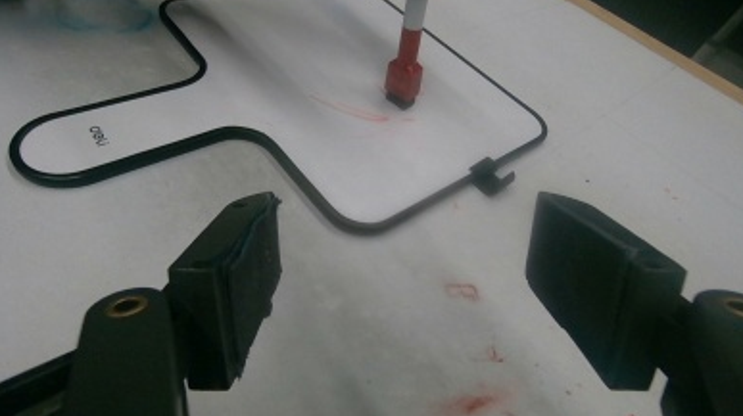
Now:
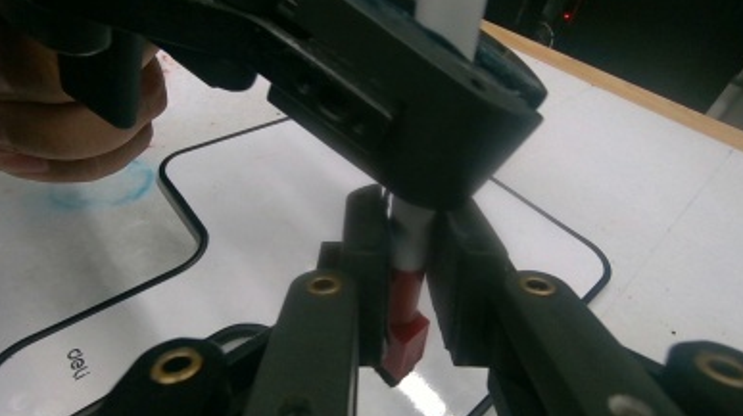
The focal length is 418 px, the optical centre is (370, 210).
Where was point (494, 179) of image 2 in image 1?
[462, 57]
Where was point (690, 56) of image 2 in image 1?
[674, 12]
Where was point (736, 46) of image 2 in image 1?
[718, 6]
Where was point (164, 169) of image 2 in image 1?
[163, 9]
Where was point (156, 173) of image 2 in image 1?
[156, 12]
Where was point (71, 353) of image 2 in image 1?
[93, 128]
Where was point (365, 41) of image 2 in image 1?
moved
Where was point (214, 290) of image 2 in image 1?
[212, 102]
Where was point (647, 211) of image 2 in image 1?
[590, 100]
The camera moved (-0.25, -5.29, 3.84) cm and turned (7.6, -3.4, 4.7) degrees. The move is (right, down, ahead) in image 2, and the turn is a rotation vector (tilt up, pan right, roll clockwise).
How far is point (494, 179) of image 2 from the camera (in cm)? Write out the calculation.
Match in image 1: (462, 57)
Lens distortion: small
Without the rotation = (462, 57) rotated by (-7.6, 3.4, -4.7) degrees = (474, 108)
Disparity in y = 108 - 179 = -71 px
Pixels from centre = 108 - 210 = -102 px
Depth = (focal length · move down - pixels from centre · move ahead) / disparity = (418 · (-5.29) - (-102) · 3.84) / (-71) = (-2211.22 - (-391.68)) / (-71) = -1819.54 / (-71) = 25.6 cm
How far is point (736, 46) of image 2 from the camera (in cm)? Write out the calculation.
Match in image 1: (718, 6)
Lens distortion: small
Without the rotation = (718, 6) rotated by (-7.6, 3.4, -4.7) degrees = (724, 35)
Disparity in x = 724 - 736 = -12 px
Pixels from centre = 724 - 370 = 354 px
Depth = (focal length · move right - pixels from centre · move ahead) / disparity = (418 · (-0.25) - 354 · 3.84) / (-12) = (-104.5 - 1359.36) / (-12) = -1463.86 / (-12) = 122.0 cm
